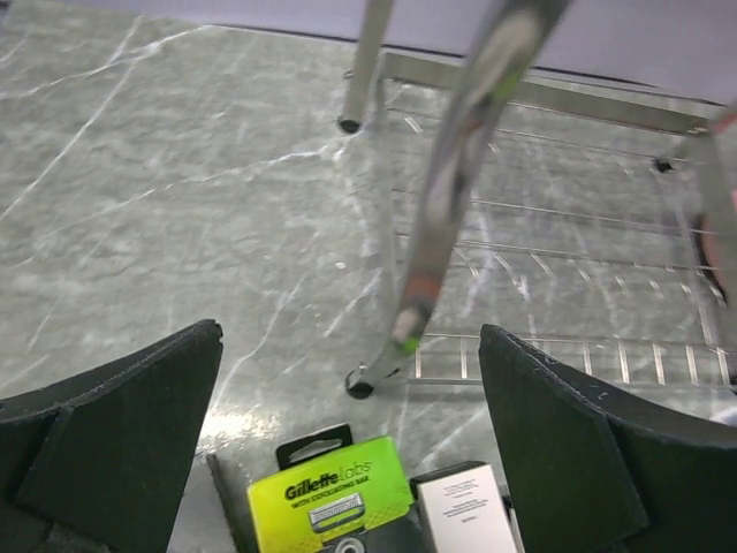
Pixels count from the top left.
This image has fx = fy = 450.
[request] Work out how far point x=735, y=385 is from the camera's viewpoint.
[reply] I'd say 17.3 in.
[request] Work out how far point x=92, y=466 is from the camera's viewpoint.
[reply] I'd say 3.2 in.
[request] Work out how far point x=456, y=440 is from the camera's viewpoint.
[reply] I'd say 14.3 in.
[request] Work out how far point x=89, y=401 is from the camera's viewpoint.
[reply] I'd say 3.2 in.
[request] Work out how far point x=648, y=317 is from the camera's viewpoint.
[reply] I'd say 17.8 in.
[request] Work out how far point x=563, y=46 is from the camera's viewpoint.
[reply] I'd say 21.6 in.
